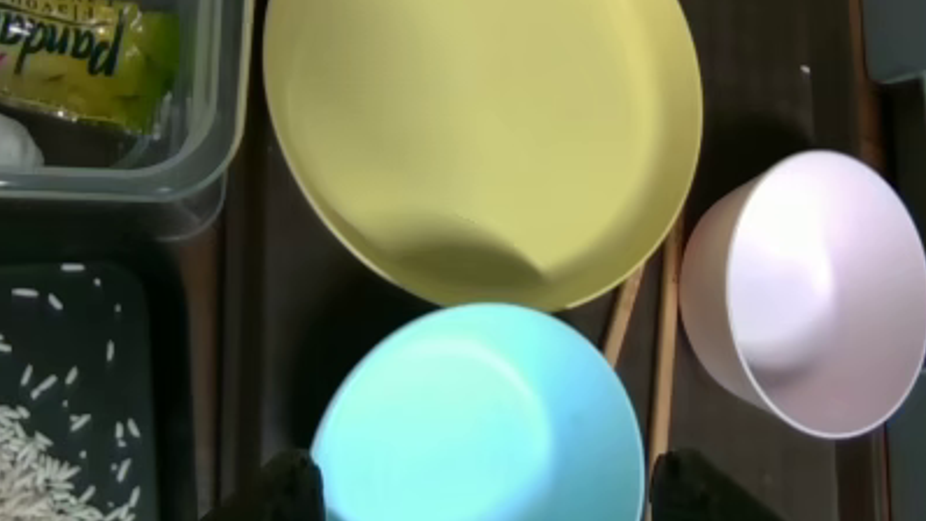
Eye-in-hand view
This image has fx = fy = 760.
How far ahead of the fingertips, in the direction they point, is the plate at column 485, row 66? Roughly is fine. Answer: 24 centimetres
